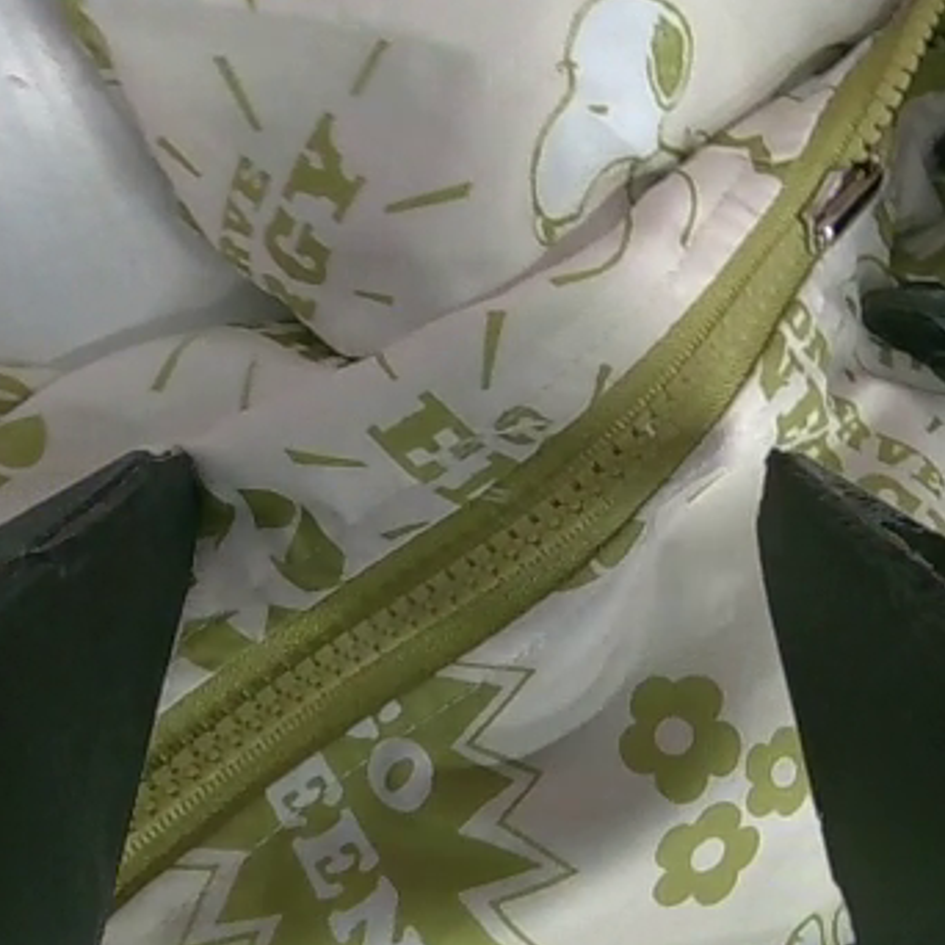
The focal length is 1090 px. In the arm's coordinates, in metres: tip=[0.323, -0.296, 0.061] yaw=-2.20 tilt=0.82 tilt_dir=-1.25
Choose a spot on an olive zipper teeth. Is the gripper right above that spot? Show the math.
Olive zipper teeth: at (449, 589)
Going straight down, the gripper lands at: (471, 476)
Gap right in the picture ≈ -0.010 m
Gap up in the picture ≈ -0.011 m
Picture right, in the arm's axes = (cos(yaw), sin(yaw)) = (cos(-2.20), sin(-2.20)) = (-0.589, -0.808)
Picture up, in the arm's axes = (-sin(yaw), cos(yaw)) = (0.808, -0.589)
Move = gap right × picture right + gap up × picture up = -0.010 × (-0.589, -0.808) + (-0.011) × (0.808, -0.589) = (-0.003, 0.015) m
Target = tip + move = (0.323, -0.296) + (-0.003, 0.015) = (0.320, -0.281) m
Length of the move = √((-0.003)² + 0.015²) = 0.015 m
Lined up (within 0.02 m)? 0.015 < 0.02, so yes
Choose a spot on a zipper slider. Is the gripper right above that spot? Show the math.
Zipper slider: at (846, 194)
Going straight down, the gripper lands at: (471, 476)
Gap right in the picture ≈ 0.060 m
Gap up in the picture ≈ 0.036 m
Picture right, in the arm's axes = (cos(yaw), sin(yaw)) = (cos(-2.20), sin(-2.20)) = (-0.589, -0.808)
Picture up, in the arm's axes = (-sin(yaw), cos(yaw)) = (0.808, -0.589)
Move = gap right × picture right + gap up × picture up = 0.060 × (-0.589, -0.808) + 0.036 × (0.808, -0.589) = (-0.006, -0.070) m
Target = tip + move = (0.323, -0.296) + (-0.006, -0.070) = (0.317, -0.366) m
Length of the move = √((-0.006)² + (-0.070)²) = 0.070 m
Lined up (within 0.02 m)? 0.070 ≥ 0.02, so no
